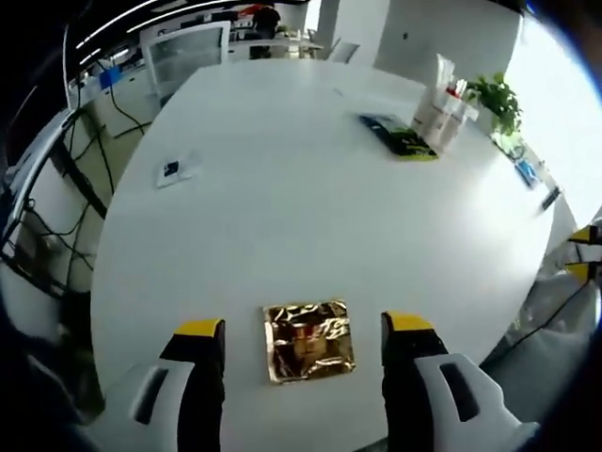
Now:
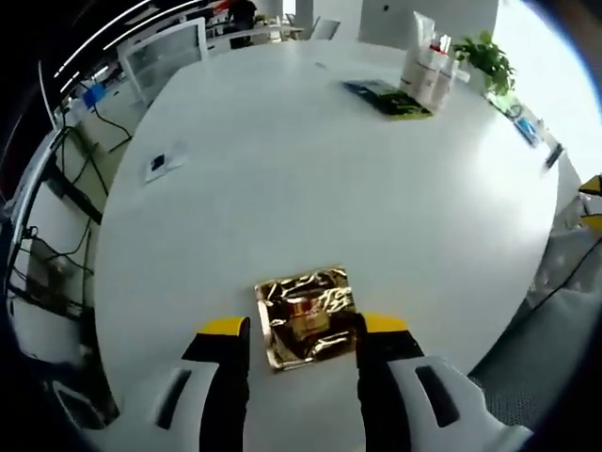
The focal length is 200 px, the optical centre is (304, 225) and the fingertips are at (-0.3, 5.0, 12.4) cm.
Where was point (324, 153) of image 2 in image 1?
[331, 189]
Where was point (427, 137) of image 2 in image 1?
[431, 178]
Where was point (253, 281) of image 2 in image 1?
[260, 302]
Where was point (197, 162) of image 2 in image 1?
[208, 174]
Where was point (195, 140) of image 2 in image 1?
[208, 150]
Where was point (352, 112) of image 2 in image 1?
[363, 146]
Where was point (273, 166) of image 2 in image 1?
[282, 194]
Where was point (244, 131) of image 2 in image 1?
[257, 153]
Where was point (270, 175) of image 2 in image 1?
[279, 203]
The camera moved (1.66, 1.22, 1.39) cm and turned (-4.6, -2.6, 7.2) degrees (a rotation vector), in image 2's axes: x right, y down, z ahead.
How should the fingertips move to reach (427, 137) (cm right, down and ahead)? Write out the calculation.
In image 1: (431, 178)
Lens distortion: too large to triangulate
Depth by eye ≈ 22.0 cm
Right of the camera ≈ 17.1 cm
Down from the camera ≈ -12.3 cm
Offset = (right, down, depth) − fingertips = (17.1, -12.3, 22.0) − (-0.3, 5.0, 12.4) = (17.4, -17.3, 9.6) cm
Between the fingers? no
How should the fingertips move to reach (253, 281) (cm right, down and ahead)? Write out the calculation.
In image 1: (260, 302)
Lens distortion: small
With the camera's turn undone = (260, 302) rotated by (4.6, 2.6, -7.2) degrees = (279, 288)
Shift in x = 279 − 253 = 26 px
Pixels from centre = 279 − 304 = -25 px
Depth = (focal length × move right − pixels from centre × move ahead) / shift = (200 × 1.66 − (-25) × 1.39) / 26 = (332 − (-34.75)) / 26 = 366.75 / 26 = 14.1 cm
Right of the camera ≈ -3.8 cm
Down from the camera ≈ 4.1 cm
Offset = (right, down, depth) − fingertips = (-3.8, 4.1, 14.1) − (-0.3, 5.0, 12.4) = (-3.5, -0.9, 1.7) cm
Between the fingers? no
